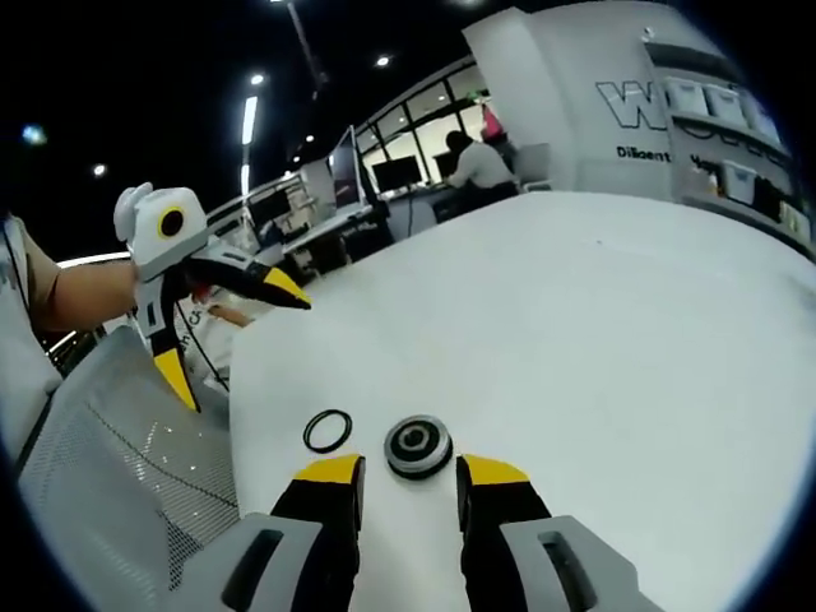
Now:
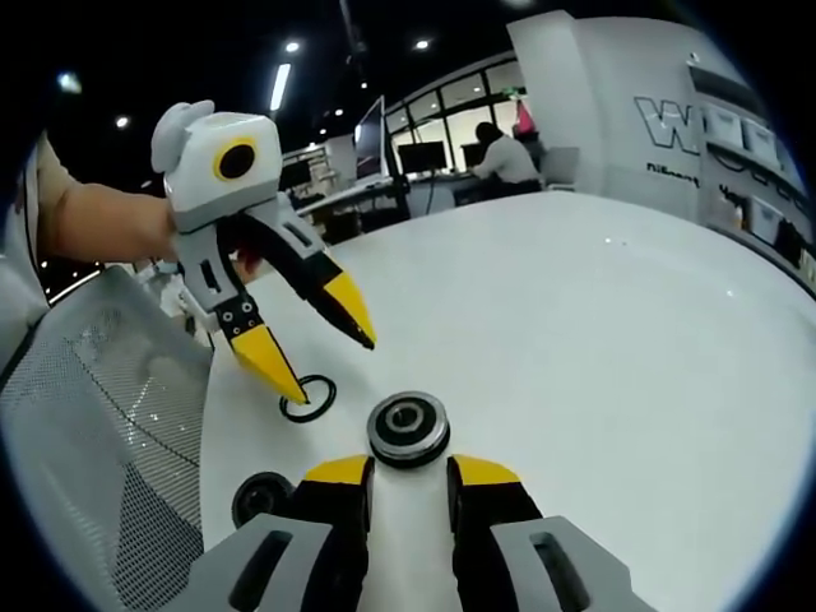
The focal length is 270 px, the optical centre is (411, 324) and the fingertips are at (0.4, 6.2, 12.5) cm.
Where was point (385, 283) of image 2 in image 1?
[377, 311]
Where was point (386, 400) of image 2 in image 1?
[397, 425]
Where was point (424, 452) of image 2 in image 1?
[432, 464]
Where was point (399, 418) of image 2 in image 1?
[409, 439]
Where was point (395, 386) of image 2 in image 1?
[403, 412]
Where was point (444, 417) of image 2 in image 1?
[446, 433]
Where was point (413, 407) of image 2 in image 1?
[420, 429]
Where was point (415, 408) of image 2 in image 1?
[421, 430]
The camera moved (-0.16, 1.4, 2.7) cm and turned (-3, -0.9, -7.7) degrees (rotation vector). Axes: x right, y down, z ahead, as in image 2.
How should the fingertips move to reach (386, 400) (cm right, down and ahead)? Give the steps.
Match in image 1: (397, 425)
Lens distortion: small
Without the rotation = (397, 425) rotated by (3, 0.9, 7.7) degrees = (389, 407)
Disparity in y = 407 − 400 = 7 px, too small to triangulate
Estimated depth ≈ 14.7 cm
Right of the camera ≈ -1.4 cm
Down from the camera ≈ 4.3 cm
Offset = (right, down, depth) − fingertips = (-1.4, 4.3, 14.7) − (0.4, 6.2, 12.5) = (-1.8, -1.9, 2.2) cm
Is that point where the fingertips would close? no
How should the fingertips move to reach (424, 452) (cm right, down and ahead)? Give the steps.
Match in image 1: (432, 464)
Lens distortion: small
Without the rotation = (432, 464) rotated by (3, 0.9, 7.7) degrees = (418, 448)
Disparity in x = 418 − 424 = -6 px, too small to triangulate
Estimated depth ≈ 11.8 cm
Right of the camera ≈ 0.6 cm
Down from the camera ≈ 6.0 cm
Offset = (right, down, depth) − fingertips = (0.6, 6.0, 11.8) − (0.4, 6.2, 12.5) = (0.2, -0.2, -0.7) cm
Is that point where the fingertips would close? yes
